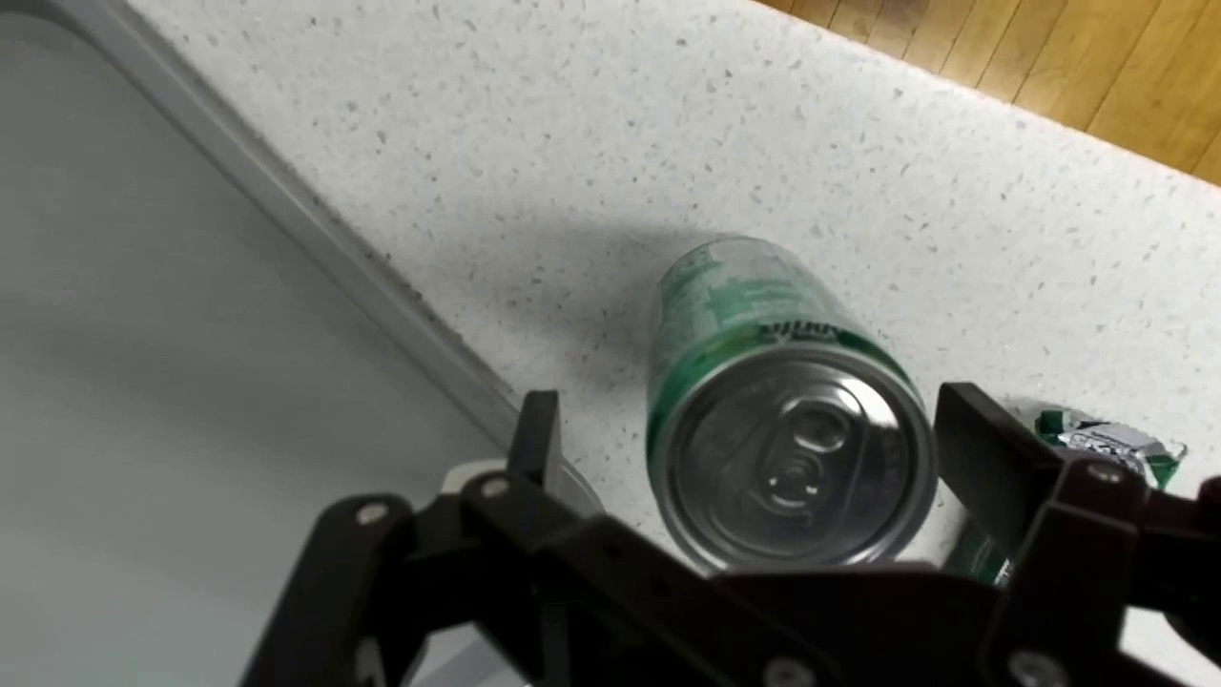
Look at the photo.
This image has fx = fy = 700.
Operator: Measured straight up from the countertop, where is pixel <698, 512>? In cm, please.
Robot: Pixel <698, 512> is 10cm above the countertop.
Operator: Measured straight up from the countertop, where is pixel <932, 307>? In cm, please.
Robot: Relative to the countertop, the height of pixel <932, 307> is 0cm.
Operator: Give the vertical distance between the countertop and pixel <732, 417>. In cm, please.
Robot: Relative to the countertop, the height of pixel <732, 417> is 10cm.
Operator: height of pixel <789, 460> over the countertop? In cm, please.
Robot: Measured up from the countertop, pixel <789, 460> is at 10cm.
